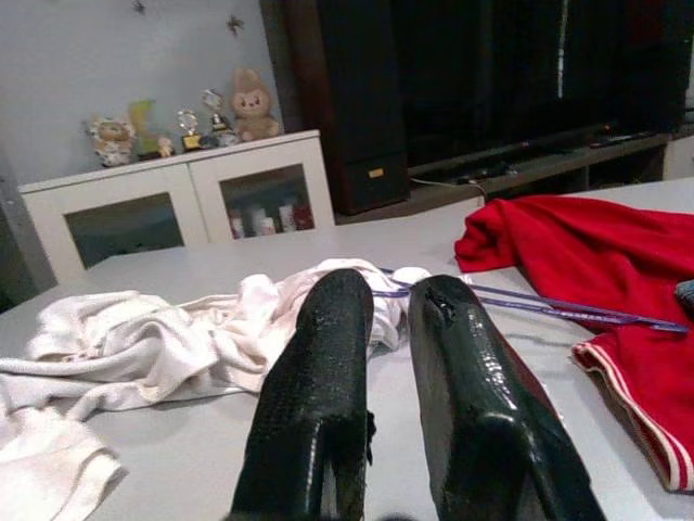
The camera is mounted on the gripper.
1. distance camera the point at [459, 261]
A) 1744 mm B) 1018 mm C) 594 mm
C) 594 mm
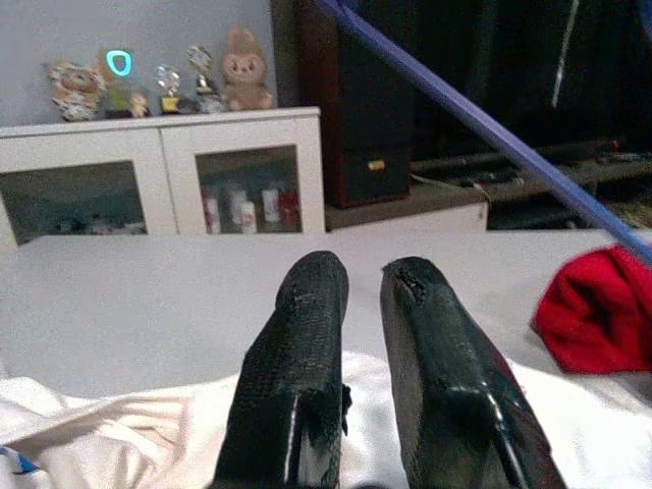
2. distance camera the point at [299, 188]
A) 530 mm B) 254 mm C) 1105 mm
C) 1105 mm
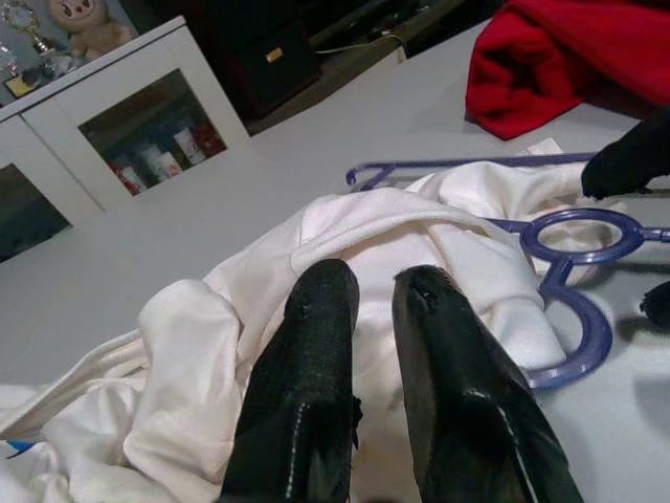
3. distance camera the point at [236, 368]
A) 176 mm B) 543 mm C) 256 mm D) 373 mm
A) 176 mm
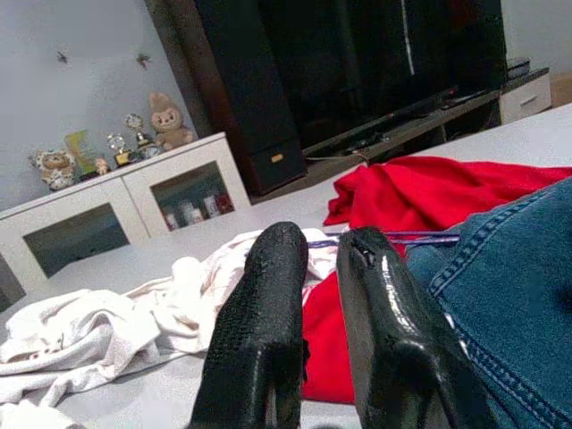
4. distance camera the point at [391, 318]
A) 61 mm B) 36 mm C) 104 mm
A) 61 mm
